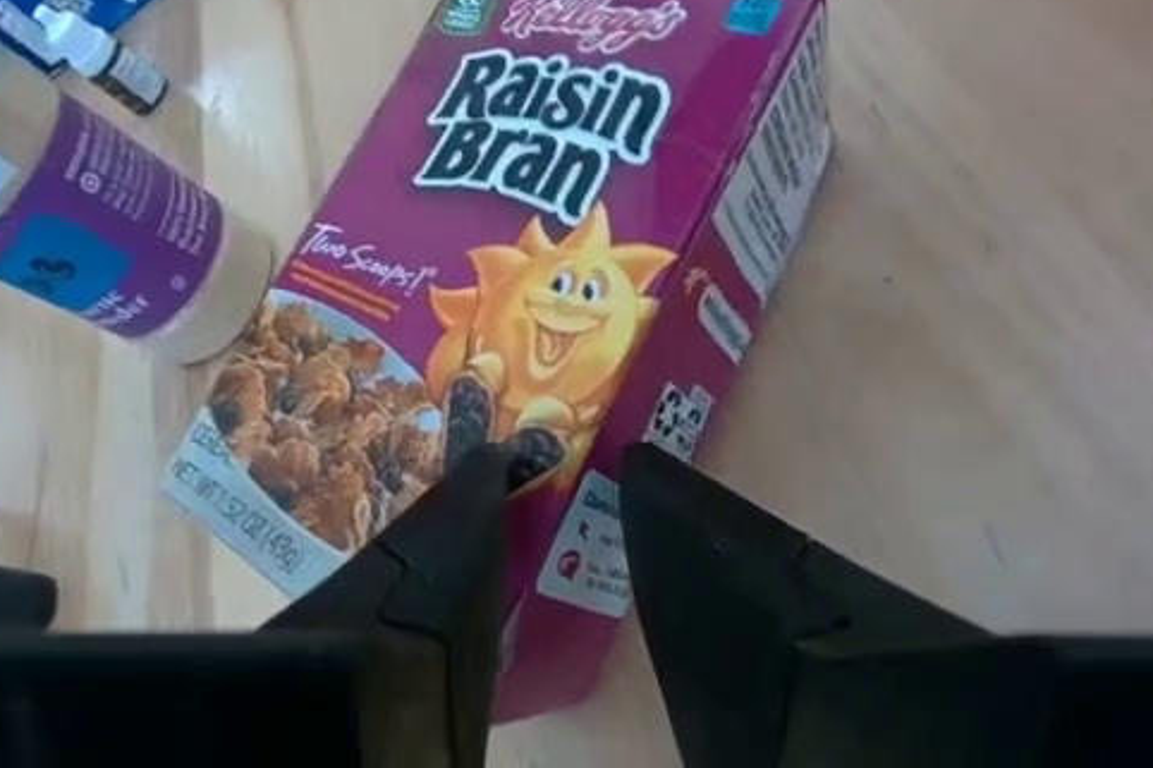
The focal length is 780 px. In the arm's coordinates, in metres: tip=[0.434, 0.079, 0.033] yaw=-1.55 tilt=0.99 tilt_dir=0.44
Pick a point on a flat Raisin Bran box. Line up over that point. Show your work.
Flat Raisin Bran box: at (517, 293)
Going straight down, the gripper lands at: (558, 471)
Gap right in the picture ≈ -0.001 m
Gap up in the picture ≈ 0.026 m
Picture right, in the arm's axes = (cos(yaw), sin(yaw)) = (cos(-1.55), sin(-1.55)) = (0.021, -1.000)
Picture up, in the arm's axes = (-sin(yaw), cos(yaw)) = (1.000, 0.021)
Move = gap right × picture right + gap up × picture up = -0.001 × (0.021, -1.000) + 0.026 × (1.000, 0.021) = (0.026, 0.002) m
Goal = tip + move = (0.434, 0.079) + (0.026, 0.002) = (0.460, 0.081) m
Length of the move = √(0.026² + 0.002²) = 0.026 m
Lined up before the move (within 0.02 m)? 0.026 ≥ 0.02, so no
